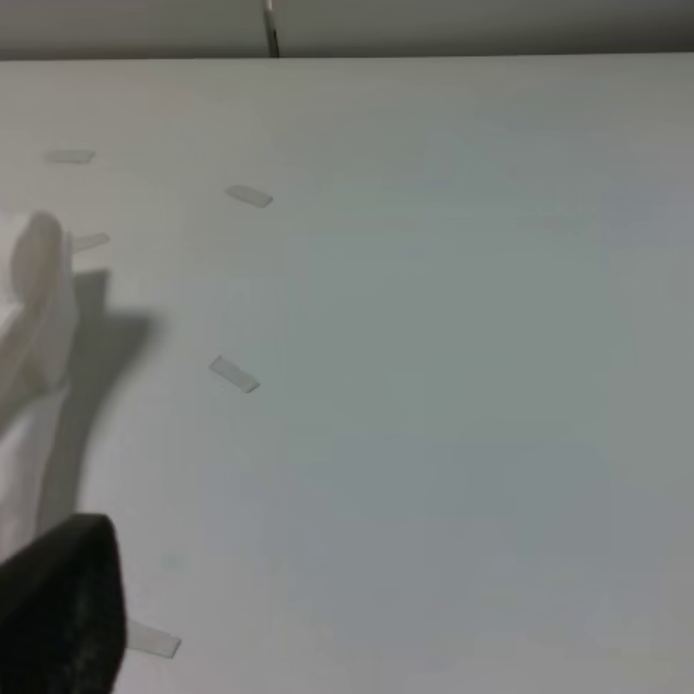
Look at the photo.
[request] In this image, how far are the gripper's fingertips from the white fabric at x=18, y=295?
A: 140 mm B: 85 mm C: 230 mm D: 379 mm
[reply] D
